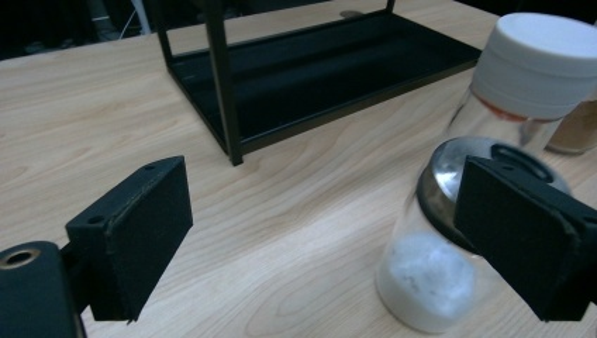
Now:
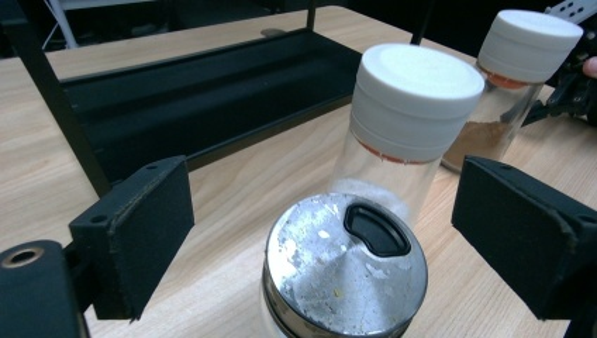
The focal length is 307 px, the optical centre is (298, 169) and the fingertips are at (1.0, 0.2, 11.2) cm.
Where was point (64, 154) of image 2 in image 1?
[189, 115]
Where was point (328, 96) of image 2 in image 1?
[416, 73]
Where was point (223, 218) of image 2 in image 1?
[329, 175]
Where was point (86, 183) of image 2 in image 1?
[211, 139]
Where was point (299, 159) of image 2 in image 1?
[391, 130]
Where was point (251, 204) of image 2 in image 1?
[352, 165]
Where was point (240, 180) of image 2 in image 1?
[339, 145]
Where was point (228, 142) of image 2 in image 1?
[326, 112]
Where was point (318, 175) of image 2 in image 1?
[411, 144]
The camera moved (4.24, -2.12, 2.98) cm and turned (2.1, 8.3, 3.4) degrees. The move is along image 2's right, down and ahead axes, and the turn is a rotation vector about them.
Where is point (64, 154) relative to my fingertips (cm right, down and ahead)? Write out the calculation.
Same point in image 1: (189, 115)
Lens distortion: small
Corrected for the turn = (189, 115) rotated by (-2.1, -8.3, -3.4) degrees = (134, 132)
Disparity in x = 134 − 64 = 70 px
Pixels from centre = 134 − 298 = -164 px
Depth = (focal length × move right − pixels from centre × move ahead) / disparity = (307 × 4.24 − (-164) × 2.98) / 70 = (1301.68 − (-488.72)) / 70 = 1790.4 / 70 = 25.6 cm
Right of the camera ≈ -19.8 cm
Down from the camera ≈ -1.3 cm
From the fingertips = (right, down, depth) − fingertips = (-19.8, -1.3, 25.6) − (1.0, 0.2, 11.2) = (-20.8, -1.5, 14.4) cm
Between the fingers? no
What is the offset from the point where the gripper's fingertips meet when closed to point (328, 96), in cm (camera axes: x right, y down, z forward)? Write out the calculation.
Same point in image 1: (416, 73)
Lens distortion: small
Corrected for the turn = (416, 73) rotated by (-2.1, -8.3, -3.4) degrees = (361, 84)
Disparity in x = 361 − 328 = 33 px
Pixels from centre = 361 − 298 = 63 px
Depth = (focal length × move right − pixels from centre × move ahead) / disparity = (307 × 4.24 − 63 × 2.98) / 33 = (1301.68 − 187.74) / 33 = 1113.94 / 33 = 33.8 cm
Right of the camera = (x − centre x) × depth / focal length = (328 − 298) × 33.8 / 307 = 3.3 cm
Down from the camera = (y − centre y) × depth / focal length = (96 − 169) × 33.8 / 307 = -8.0 cm
From the fingertips = (right, down, depth) − fingertips = (3.3, -8.0, 33.8) − (1.0, 0.2, 11.2) = (2.3, -8.2, 22.6) cm
Between the fingers? no
